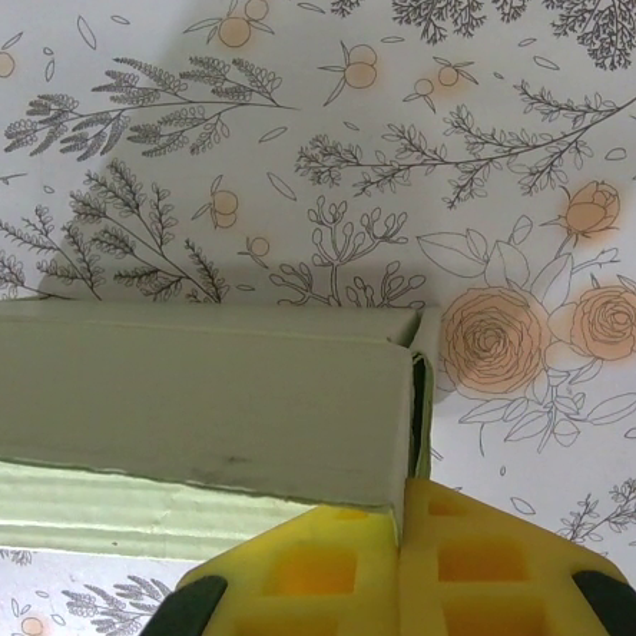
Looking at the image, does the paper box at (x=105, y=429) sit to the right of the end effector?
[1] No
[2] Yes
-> [1] No
